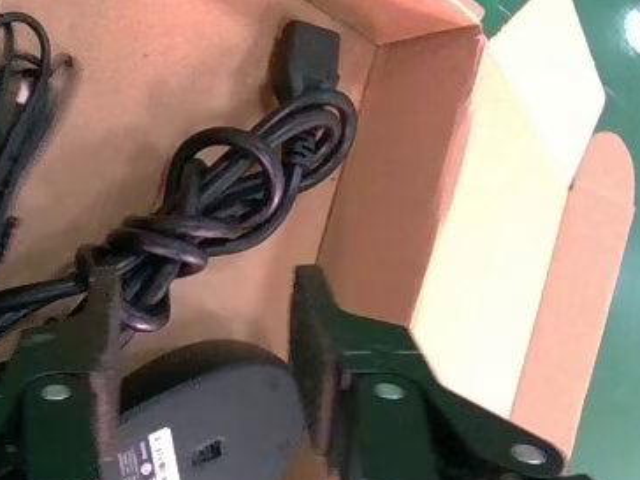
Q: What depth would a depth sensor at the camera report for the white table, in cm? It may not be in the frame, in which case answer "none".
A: none
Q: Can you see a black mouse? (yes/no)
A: Yes
